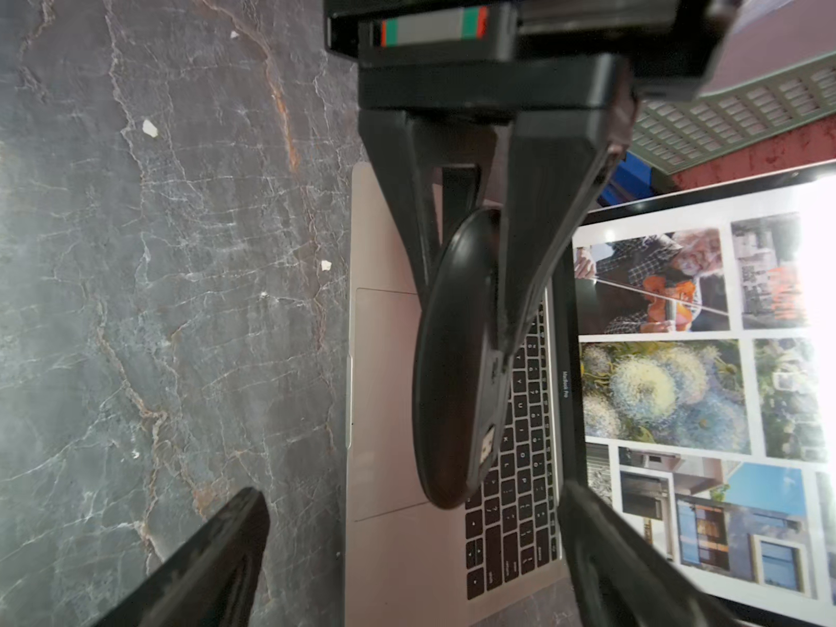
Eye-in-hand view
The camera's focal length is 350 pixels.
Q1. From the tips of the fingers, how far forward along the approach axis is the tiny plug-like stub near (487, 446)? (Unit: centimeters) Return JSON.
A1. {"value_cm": 3.7}

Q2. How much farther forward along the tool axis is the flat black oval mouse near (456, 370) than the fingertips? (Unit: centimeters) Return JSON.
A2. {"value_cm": 3.3}

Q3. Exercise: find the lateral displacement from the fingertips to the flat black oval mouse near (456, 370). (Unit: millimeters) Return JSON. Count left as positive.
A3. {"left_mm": -15}

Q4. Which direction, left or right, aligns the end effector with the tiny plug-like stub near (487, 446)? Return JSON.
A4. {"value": "right"}

